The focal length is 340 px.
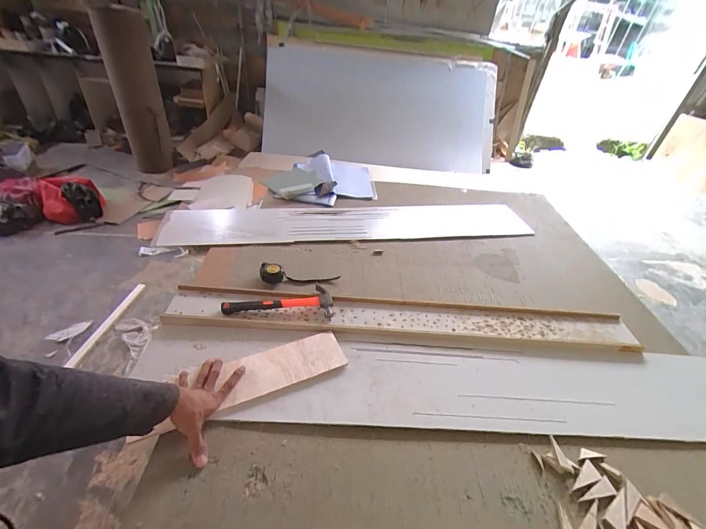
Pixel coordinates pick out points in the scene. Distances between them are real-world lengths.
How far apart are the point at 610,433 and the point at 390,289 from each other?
558 mm

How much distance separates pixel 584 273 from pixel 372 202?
767 millimetres

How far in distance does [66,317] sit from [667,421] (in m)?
2.300

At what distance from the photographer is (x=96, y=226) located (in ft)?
7.325

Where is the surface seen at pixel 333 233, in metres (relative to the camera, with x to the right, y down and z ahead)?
(-0.065, -0.103, 1.127)

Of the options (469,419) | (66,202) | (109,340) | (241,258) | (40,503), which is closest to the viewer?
(469,419)

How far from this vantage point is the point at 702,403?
0.731 m

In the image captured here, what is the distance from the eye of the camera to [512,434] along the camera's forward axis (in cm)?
66.1

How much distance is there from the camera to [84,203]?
224.3cm

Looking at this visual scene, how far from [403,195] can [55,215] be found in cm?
224.5

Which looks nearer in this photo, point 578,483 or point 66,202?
point 578,483

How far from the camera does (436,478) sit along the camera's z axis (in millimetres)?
584

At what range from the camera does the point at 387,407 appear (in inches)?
26.75

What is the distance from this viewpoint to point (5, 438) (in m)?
0.347

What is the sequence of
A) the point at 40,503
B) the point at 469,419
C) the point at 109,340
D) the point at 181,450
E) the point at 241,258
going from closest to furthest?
the point at 181,450
the point at 469,419
the point at 241,258
the point at 40,503
the point at 109,340

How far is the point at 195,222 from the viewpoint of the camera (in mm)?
1124

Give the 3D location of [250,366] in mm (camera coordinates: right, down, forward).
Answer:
(-213, 212, 707)

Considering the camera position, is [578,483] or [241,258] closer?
[578,483]

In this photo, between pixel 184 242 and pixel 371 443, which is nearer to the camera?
pixel 371 443

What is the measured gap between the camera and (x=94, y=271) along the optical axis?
1.966m

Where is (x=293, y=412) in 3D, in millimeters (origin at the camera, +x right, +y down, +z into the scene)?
(-114, 283, 651)

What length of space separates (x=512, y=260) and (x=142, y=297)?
1835 mm

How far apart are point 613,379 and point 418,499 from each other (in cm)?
53.1
